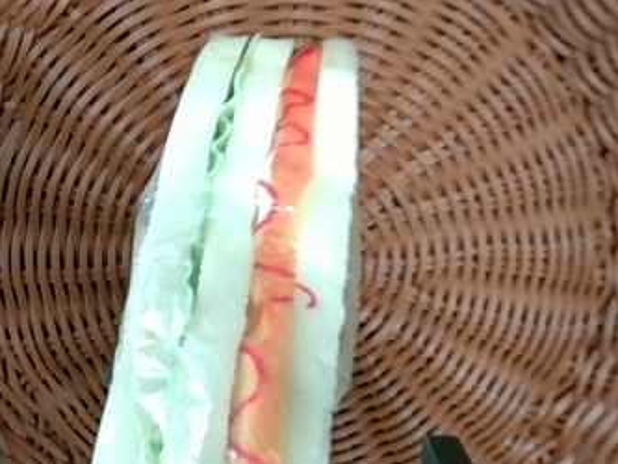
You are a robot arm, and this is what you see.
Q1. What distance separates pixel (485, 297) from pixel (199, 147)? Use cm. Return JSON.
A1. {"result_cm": 12.3}

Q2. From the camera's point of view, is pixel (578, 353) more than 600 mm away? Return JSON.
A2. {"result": false}

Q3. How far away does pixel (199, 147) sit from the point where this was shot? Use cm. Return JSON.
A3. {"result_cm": 18.6}

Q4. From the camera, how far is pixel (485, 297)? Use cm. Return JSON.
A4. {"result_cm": 25.7}

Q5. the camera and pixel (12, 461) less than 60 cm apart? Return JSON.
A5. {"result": true}

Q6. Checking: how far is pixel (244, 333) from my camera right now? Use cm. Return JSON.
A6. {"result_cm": 15.9}

